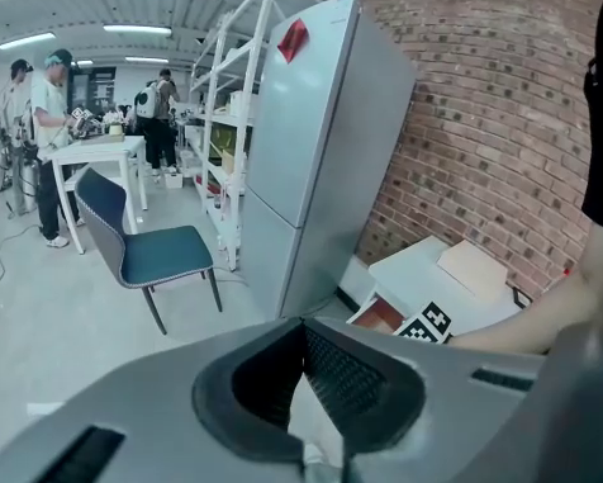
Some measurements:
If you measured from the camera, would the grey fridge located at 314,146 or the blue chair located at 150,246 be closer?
the grey fridge
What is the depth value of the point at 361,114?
61.1 centimetres
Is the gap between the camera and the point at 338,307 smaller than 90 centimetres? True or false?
false
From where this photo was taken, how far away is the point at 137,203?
176.1 centimetres
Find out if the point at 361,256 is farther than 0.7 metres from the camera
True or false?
true
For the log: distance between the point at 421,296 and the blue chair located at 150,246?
110.0 centimetres
